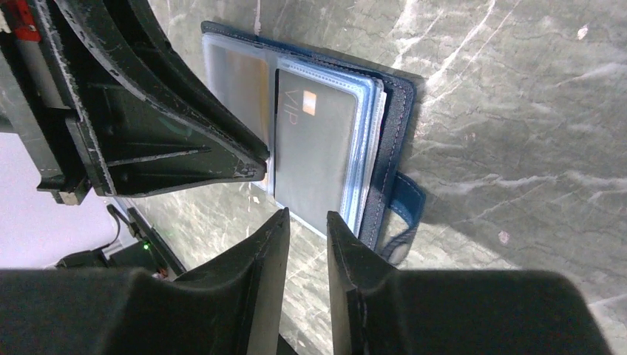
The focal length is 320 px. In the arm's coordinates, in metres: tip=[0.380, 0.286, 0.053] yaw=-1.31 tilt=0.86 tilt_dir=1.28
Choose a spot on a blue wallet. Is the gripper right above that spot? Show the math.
Blue wallet: pixel (395, 194)
Going straight down, the gripper lands at: (353, 191)
Offset right in the picture ≈ 0.022 m
Offset up in the picture ≈ 0.005 m
Picture right, in the arm's axes = (cos(yaw), sin(yaw)) = (cos(-1.31), sin(-1.31)) = (0.258, -0.966)
Picture up, in the arm's axes = (-sin(yaw), cos(yaw)) = (0.966, 0.258)
Move = offset right · picture right + offset up · picture up = 0.022 · (0.258, -0.966) + 0.005 · (0.966, 0.258) = (0.011, -0.020) m
Target = tip + move = (0.380, 0.286) + (0.011, -0.020) = (0.391, 0.266) m
Distance to move = √(0.011² + (-0.020)²) = 0.023 m
Lined up (within 0.02 m)? 0.023 ≥ 0.02, so no
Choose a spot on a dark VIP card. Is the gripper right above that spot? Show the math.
Dark VIP card: pixel (316, 109)
Going straight down, the gripper lands at: (353, 191)
Offset right in the picture ≈ -0.023 m
Offset up in the picture ≈ 0.040 m
Picture right, in the arm's axes = (cos(yaw), sin(yaw)) = (cos(-1.31), sin(-1.31)) = (0.258, -0.966)
Picture up, in the arm's axes = (-sin(yaw), cos(yaw)) = (0.966, 0.258)
Move = offset right · picture right + offset up · picture up = -0.023 · (0.258, -0.966) + 0.040 · (0.966, 0.258) = (0.033, 0.033) m
Target = tip + move = (0.380, 0.286) + (0.033, 0.033) = (0.413, 0.319) m
Distance to move = √(0.033² + 0.033²) = 0.047 m
Lined up (within 0.02 m)? 0.047 ≥ 0.02, so no
